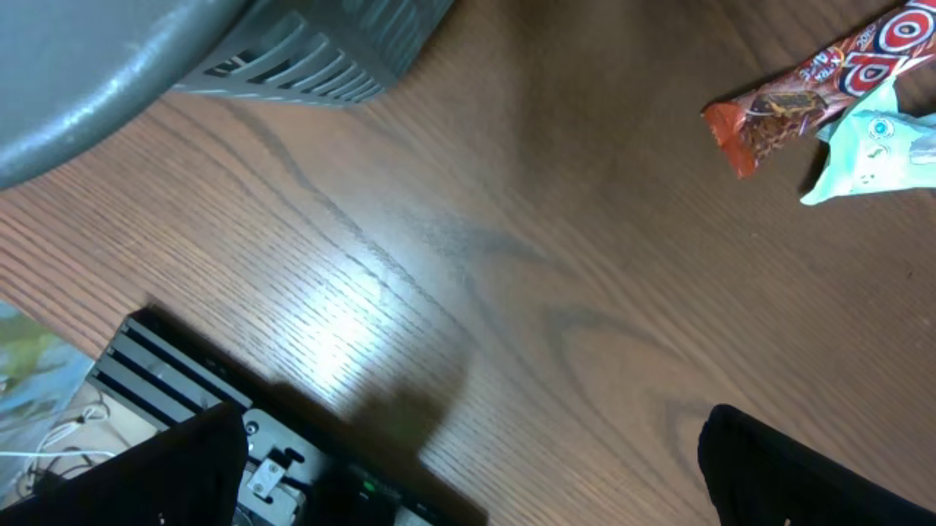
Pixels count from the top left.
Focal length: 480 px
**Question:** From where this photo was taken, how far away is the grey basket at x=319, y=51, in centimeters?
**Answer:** ~14.5 centimeters.

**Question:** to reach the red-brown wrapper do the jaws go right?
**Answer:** Yes.

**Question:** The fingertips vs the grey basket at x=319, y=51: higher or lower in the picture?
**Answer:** Lower.

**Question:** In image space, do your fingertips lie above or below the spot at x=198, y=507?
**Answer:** Above.

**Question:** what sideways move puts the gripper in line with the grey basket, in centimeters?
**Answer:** 4.6 centimeters left.

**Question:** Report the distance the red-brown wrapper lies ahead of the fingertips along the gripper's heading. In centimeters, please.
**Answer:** ~24.5 centimeters.

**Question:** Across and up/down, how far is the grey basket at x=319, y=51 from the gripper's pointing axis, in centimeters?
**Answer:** 4.6 centimeters left, then 6.7 centimeters up.

